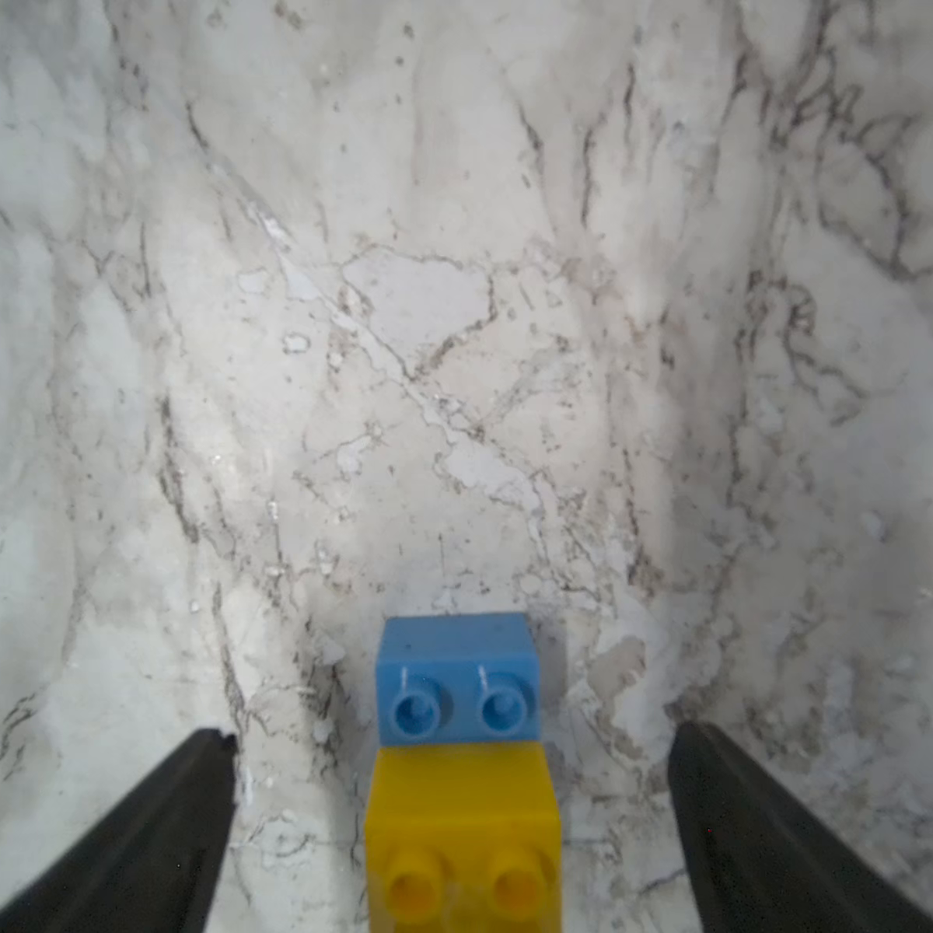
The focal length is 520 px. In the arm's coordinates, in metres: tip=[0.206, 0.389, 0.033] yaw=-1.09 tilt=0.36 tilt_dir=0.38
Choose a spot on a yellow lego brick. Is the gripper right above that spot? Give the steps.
Yellow lego brick: at (464, 814)
Spot straight below the gripper: (443, 761)
Offset right in the picture ≈ 0.003 m
Offset up in the picture ≈ -0.001 m
Picture right, in the arm's axes = (cos(yaw), sin(yaw)) = (cos(-1.09), sin(-1.09)) = (0.462, -0.887)
Picture up, in the arm's axes = (-sin(yaw), cos(yaw)) = (0.887, 0.462)
Move = offset right · picture right + offset up · picture up = 0.003 · (0.462, -0.887) + (-0.001) · (0.887, 0.462) = (0.000, -0.003) m
Target = tip + move = (0.206, 0.389) + (0.000, -0.003) = (0.206, 0.386) m
Distance to move = √(0.000² + (-0.003)²) = 0.003 m
Lined up (within 0.02 m)? 0.003 < 0.02, so yes
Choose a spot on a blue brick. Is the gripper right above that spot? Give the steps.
Blue brick: at (459, 665)
Spot straight below the gripper: (443, 761)
Offset right in the picture ≈ 0.003 m
Offset up in the picture ≈ 0.015 m
Picture right, in the arm's axes = (cos(yaw), sin(yaw)) = (cos(-1.09), sin(-1.09)) = (0.462, -0.887)
Picture up, in the arm's axes = (-sin(yaw), cos(yaw)) = (0.887, 0.462)
Move = offset right · picture right + offset up · picture up = 0.003 · (0.462, -0.887) + 0.015 · (0.887, 0.462) = (0.015, 0.004) m
Target = tip + move = (0.206, 0.389) + (0.015, 0.004) = (0.221, 0.393) m
Distance to move = √(0.015² + 0.004²) = 0.016 m
Lined up (within 0.02 m)? 0.016 < 0.02, so yes
